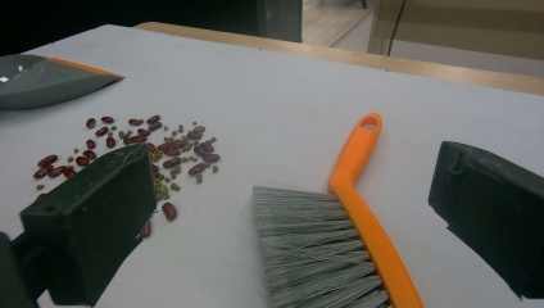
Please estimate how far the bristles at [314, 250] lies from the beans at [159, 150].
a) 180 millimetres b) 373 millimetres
a
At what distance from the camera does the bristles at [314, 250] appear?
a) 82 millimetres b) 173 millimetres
b
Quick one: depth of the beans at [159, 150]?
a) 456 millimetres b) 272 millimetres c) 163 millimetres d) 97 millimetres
b
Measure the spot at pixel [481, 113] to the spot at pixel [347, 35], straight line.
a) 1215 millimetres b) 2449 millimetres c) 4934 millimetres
b
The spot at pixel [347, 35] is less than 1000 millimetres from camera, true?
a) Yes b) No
b
